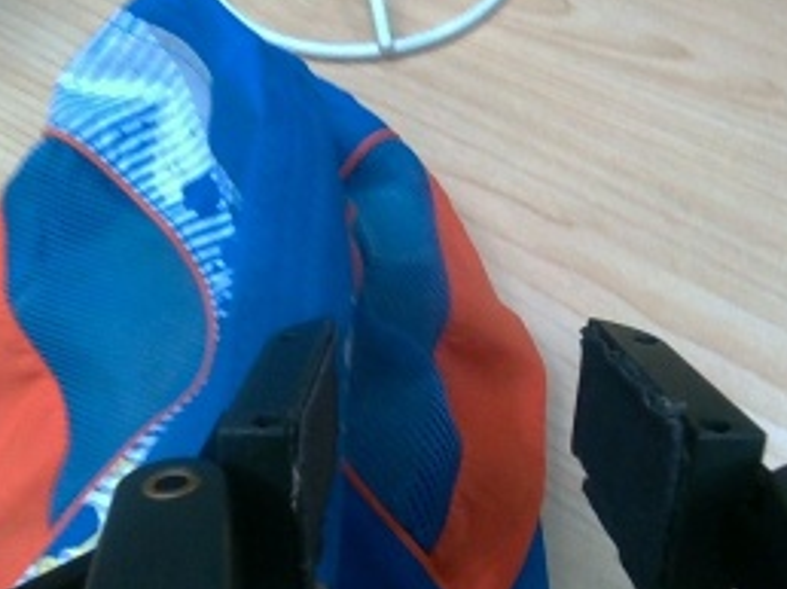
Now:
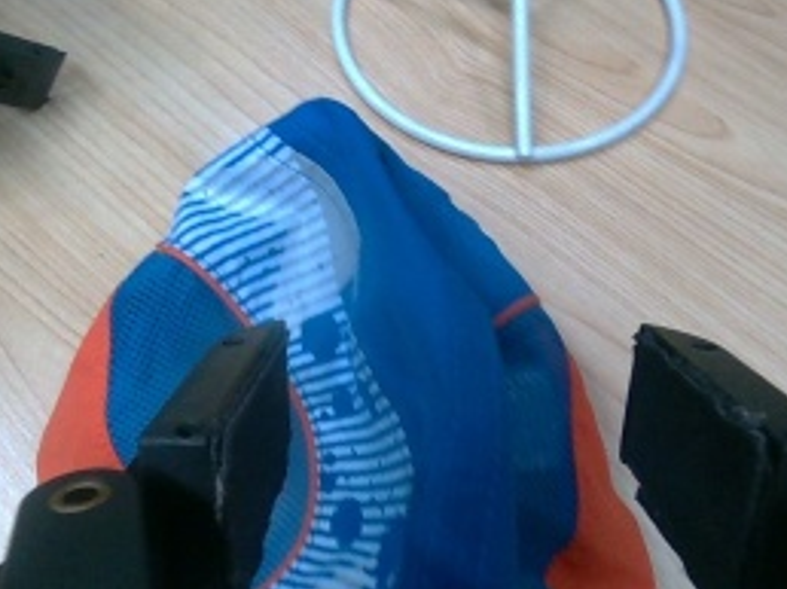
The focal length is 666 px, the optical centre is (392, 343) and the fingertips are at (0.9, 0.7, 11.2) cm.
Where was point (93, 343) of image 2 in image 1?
out of view
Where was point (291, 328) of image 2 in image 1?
[170, 193]
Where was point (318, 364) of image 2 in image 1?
[202, 219]
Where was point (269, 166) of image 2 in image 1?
[129, 44]
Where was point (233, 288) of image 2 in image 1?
[112, 160]
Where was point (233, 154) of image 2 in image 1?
[94, 39]
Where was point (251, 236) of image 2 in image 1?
[122, 111]
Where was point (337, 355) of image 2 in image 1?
[219, 210]
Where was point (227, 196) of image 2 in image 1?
[96, 83]
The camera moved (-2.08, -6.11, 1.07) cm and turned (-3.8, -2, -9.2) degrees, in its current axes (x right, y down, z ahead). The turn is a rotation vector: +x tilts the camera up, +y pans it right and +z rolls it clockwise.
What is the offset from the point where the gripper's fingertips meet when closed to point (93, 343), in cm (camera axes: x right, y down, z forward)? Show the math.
In image 1: out of view, so can't triangulate
Depth: about 18.1 cm
Right of the camera = (x - centre x) * depth / focal length = (93 - 392) * 18.1 / 666 = -8.1 cm
Down from the camera = (y - centre y) * depth / focal length = (343 - 343) * 18.1 / 666 = 0.0 cm
From the fingertips = (right, down, depth) - fingertips = (-8.1, 0.0, 18.1) - (0.9, 0.7, 11.2) = (-9.0, -0.7, 6.9) cm
If I closed now, would that point be between the fingertips? no
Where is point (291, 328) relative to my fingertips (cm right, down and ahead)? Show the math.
In image 1: (170, 193)
Lens distortion: small
With the camera's turn undone = (170, 193) rotated by (3.8, 2, 9.2) degrees = (222, 116)
Shift in y = 116 - 328 = -212 px
Pixels from centre = 116 - 343 = -227 px
Depth = (focal length * move down - pixels from centre * move ahead) / shift = (666 * (-6.11) - (-227) * 1.07) / (-212) = (-4069.26 - (-242.89)) / (-212) = -3826.37 / (-212) = 18.0 cm
Right of the camera = (x - centre x) * depth / focal length = (291 - 392) * 18.0 / 666 = -2.7 cm
Down from the camera = (y - centre y) * depth / focal length = (328 - 343) * 18.0 / 666 = -0.4 cm
From the fingertips = (right, down, depth) - fingertips = (-2.7, -0.4, 18.0) - (0.9, 0.7, 11.2) = (-3.6, -1.1, 6.8) cm
If I closed now, would that point be between the fingertips? no
